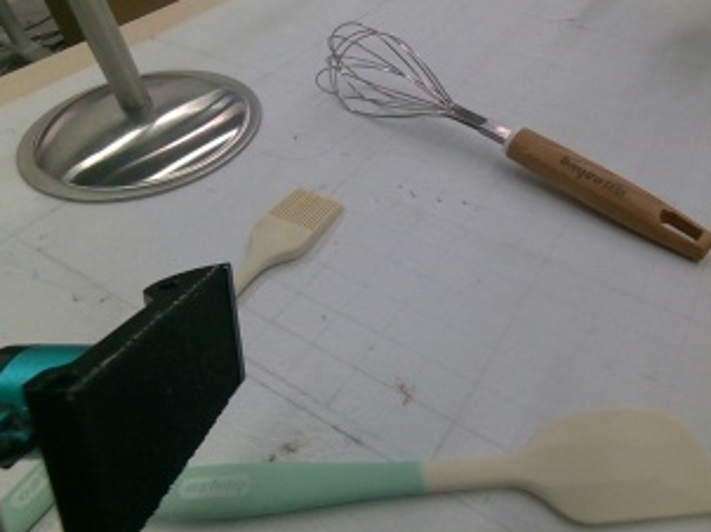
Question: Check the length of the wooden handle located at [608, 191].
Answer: 12.0 cm

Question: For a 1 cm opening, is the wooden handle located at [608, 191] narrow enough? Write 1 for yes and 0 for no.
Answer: 0

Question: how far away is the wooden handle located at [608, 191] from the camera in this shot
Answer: 27.1 cm

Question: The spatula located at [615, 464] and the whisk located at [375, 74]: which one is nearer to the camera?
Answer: the spatula

